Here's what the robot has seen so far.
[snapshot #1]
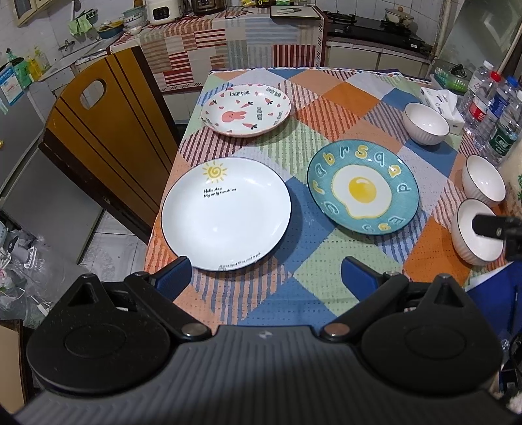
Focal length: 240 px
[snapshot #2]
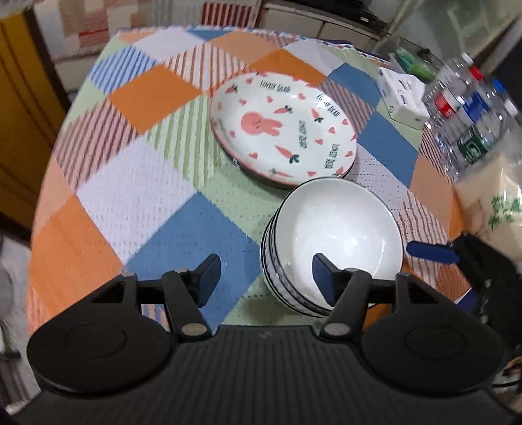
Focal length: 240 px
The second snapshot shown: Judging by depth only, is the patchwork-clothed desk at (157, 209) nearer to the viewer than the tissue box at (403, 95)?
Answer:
yes
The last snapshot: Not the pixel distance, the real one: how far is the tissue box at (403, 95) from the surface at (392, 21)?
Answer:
94.4 cm
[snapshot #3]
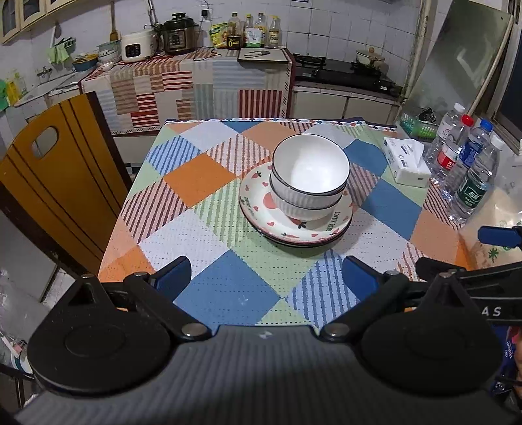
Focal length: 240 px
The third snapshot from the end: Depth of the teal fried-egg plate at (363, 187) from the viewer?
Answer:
39.8 cm
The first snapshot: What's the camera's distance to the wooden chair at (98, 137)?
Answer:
45.8 cm
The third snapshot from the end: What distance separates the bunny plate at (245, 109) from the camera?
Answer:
53.6 cm
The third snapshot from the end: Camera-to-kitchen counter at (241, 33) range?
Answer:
112.8 cm
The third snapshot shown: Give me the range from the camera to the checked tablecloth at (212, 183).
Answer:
49.9 cm
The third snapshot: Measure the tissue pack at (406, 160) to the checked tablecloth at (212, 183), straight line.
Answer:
45.2 cm
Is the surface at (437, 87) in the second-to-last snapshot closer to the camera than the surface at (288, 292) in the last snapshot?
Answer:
no
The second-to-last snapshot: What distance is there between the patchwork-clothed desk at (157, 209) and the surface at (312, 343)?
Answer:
25.0 cm
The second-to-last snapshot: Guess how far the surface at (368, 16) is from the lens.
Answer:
103.7 cm
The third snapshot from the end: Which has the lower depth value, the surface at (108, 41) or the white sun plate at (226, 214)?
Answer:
the white sun plate at (226, 214)
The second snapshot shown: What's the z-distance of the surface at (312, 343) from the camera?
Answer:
5.5 cm
